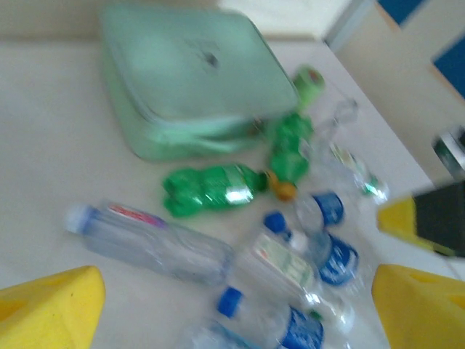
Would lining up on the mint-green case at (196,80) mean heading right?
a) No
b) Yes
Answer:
a
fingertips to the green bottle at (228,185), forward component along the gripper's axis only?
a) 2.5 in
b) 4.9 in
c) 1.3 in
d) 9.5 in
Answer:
d
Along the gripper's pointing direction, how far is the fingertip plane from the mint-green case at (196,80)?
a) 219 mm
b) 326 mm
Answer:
b
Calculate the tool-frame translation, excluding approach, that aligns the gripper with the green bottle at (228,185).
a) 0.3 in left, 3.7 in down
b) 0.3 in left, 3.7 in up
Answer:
a
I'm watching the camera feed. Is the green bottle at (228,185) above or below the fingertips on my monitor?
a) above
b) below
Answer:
a
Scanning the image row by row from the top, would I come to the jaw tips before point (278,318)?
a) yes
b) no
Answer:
a
